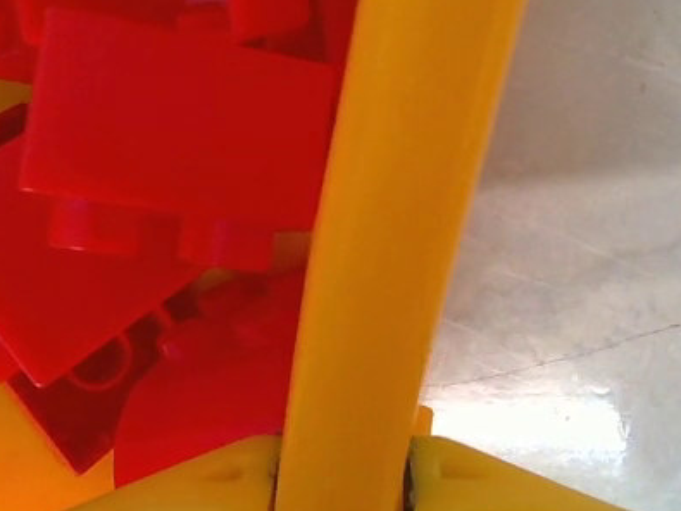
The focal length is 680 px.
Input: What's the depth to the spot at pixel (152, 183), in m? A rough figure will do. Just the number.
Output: 0.08
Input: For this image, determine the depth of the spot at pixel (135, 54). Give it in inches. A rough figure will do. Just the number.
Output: 3
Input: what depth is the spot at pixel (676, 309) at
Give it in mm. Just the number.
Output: 122
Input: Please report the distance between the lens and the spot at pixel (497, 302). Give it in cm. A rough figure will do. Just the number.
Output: 13
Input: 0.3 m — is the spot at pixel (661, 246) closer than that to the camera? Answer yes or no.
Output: Yes
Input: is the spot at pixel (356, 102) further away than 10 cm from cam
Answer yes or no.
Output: No
